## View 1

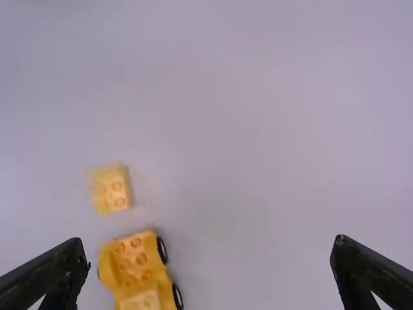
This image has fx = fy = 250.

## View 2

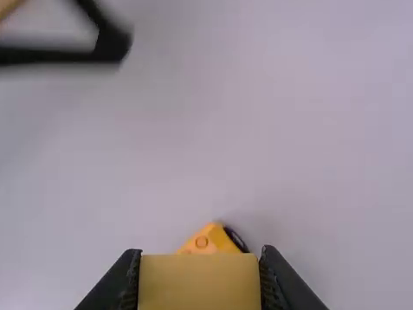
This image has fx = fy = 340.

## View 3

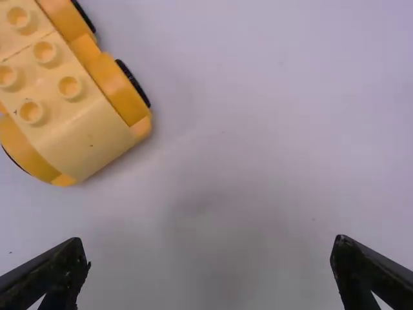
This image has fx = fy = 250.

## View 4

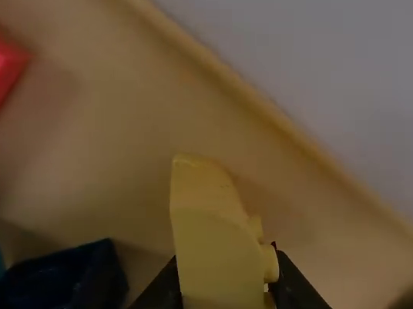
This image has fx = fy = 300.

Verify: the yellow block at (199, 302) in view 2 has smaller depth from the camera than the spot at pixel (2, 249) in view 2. Yep.
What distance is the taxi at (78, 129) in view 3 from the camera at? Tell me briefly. It's 9.6 centimeters away.
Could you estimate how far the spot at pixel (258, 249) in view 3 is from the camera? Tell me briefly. Close to 13.4 centimeters.
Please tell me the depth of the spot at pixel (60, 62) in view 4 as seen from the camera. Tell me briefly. The depth is 8.1 centimeters.
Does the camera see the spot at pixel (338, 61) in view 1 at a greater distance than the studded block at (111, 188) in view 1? Yep.
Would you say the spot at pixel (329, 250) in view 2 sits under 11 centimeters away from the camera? Nope.
